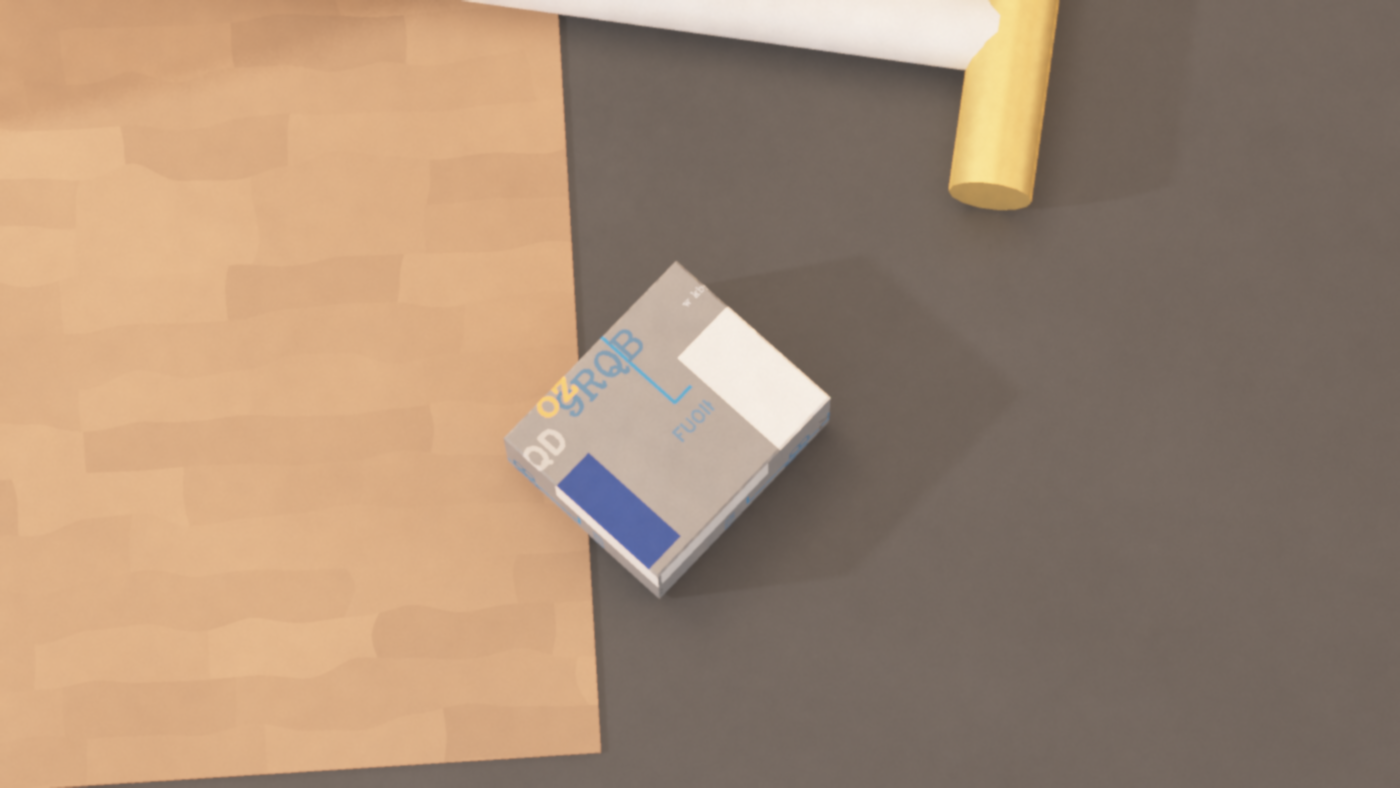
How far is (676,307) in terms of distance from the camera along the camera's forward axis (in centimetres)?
144.6

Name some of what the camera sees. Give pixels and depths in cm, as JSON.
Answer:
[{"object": "box", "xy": [667, 429], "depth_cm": 143.5}]

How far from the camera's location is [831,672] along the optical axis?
1445mm

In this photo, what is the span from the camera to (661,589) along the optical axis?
144.2 centimetres

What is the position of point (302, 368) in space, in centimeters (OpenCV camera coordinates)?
(-12.9, -0.8, 147.3)

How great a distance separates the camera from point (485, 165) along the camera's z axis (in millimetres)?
1491

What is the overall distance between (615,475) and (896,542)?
0.096 metres

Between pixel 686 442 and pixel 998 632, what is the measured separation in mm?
118

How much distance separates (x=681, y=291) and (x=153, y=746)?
22.1 centimetres

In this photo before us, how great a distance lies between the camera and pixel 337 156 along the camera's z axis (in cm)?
149.2

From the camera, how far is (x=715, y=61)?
59.11 inches

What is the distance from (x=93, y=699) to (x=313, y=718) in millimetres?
70

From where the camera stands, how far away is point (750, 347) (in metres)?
1.442

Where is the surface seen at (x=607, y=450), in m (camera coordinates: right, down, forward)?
(-0.029, 0.018, 1.433)

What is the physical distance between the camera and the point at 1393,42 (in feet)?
4.923
